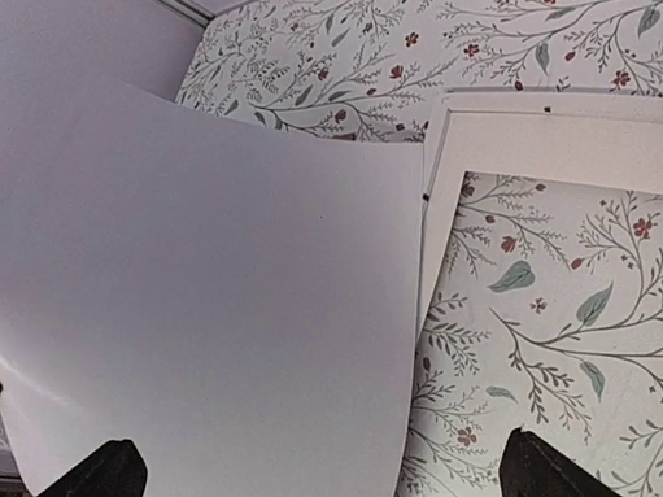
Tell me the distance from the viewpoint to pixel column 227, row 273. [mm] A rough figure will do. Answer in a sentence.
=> In camera coordinates, pixel column 227, row 273 has a depth of 280 millimetres.
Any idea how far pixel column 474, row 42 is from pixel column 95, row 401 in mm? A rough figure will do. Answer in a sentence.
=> Taking depth into account, pixel column 474, row 42 and pixel column 95, row 401 are 402 millimetres apart.
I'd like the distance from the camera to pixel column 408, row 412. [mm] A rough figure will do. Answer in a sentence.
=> Pixel column 408, row 412 sits 309 millimetres from the camera.
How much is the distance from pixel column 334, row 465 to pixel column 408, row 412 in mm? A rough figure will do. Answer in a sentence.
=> Measured point to point, pixel column 334, row 465 and pixel column 408, row 412 are 69 millimetres apart.
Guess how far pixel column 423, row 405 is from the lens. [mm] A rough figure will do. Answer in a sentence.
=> The range from the camera to pixel column 423, row 405 is 307 millimetres.
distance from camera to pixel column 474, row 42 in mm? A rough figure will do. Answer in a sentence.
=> The distance between the lens and pixel column 474, row 42 is 354 millimetres.
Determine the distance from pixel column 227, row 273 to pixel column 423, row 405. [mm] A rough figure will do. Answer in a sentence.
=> The Euclidean distance from pixel column 227, row 273 to pixel column 423, row 405 measures 170 millimetres.
